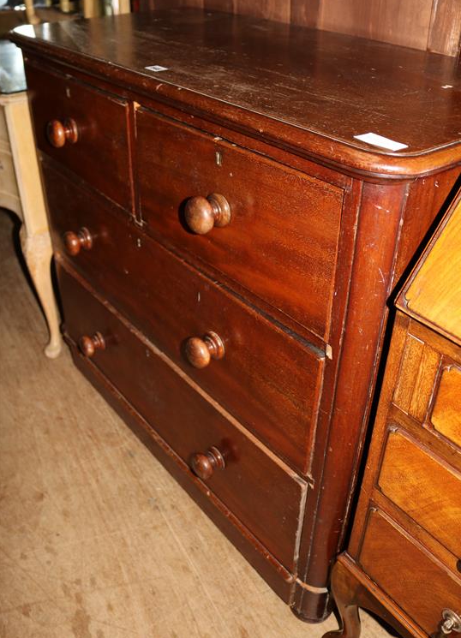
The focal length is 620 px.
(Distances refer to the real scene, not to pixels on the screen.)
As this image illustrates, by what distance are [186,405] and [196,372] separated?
111mm

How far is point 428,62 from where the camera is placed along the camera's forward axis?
103 cm

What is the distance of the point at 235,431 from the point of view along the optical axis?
112 centimetres

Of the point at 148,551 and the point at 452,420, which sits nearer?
the point at 452,420

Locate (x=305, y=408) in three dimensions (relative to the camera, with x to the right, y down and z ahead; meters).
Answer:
(0.11, 0.13, 0.92)

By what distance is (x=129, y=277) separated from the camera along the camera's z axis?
4.19ft

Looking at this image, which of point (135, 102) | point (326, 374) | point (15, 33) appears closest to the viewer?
point (326, 374)

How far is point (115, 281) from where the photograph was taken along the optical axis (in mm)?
1351

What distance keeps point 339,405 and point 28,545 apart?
34.3 inches

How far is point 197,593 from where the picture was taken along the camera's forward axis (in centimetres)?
129

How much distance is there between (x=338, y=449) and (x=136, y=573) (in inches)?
25.5

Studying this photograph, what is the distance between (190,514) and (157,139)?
2.88 ft

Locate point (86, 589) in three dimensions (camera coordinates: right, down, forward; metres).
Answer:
(-0.30, 0.57, 1.30)

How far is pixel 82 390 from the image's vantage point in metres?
1.82

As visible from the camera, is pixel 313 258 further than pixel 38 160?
No

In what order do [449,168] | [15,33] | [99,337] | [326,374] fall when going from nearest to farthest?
[449,168]
[326,374]
[15,33]
[99,337]

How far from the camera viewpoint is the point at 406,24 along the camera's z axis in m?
1.12

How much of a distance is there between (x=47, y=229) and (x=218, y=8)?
752 millimetres

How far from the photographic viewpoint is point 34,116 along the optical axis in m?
1.41

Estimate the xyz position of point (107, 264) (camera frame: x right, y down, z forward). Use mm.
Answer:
(-269, -120, 1356)

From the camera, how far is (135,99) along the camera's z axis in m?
1.01

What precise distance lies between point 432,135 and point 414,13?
0.51 meters
